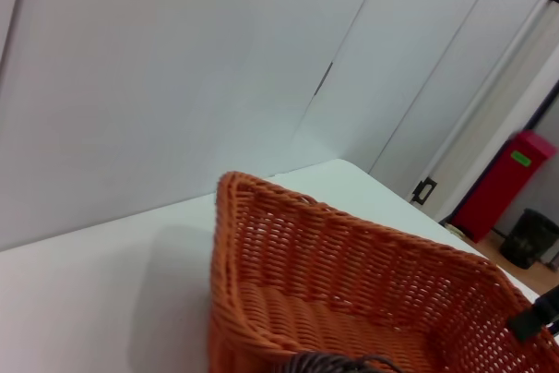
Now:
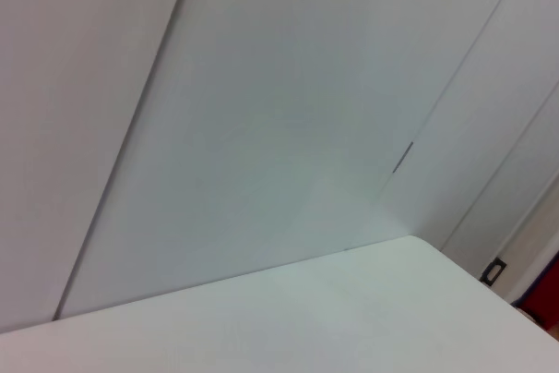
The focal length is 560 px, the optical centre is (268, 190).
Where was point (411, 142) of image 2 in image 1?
[331, 62]
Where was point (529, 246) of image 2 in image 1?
[459, 165]
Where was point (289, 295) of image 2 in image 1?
[212, 224]
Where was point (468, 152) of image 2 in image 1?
[391, 72]
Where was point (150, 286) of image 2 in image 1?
[59, 223]
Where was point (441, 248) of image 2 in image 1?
[370, 170]
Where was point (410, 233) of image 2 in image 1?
[338, 157]
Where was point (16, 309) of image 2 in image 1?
out of view
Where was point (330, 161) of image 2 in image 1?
[245, 84]
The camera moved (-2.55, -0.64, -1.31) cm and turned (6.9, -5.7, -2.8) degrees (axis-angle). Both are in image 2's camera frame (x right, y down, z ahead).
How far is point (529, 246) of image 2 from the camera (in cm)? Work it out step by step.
In image 1: (459, 165)
Lens distortion: small
With the camera's turn undone = (459, 165) rotated by (-6.9, 5.7, 2.8) degrees = (524, 244)
Shift in x = 524 − 529 = -5 px, too small to triangulate
Depth by eye ≈ 250.6 cm
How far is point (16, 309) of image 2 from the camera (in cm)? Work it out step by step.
In image 1: out of view, so can't triangulate
Depth by eye ≈ 38.5 cm
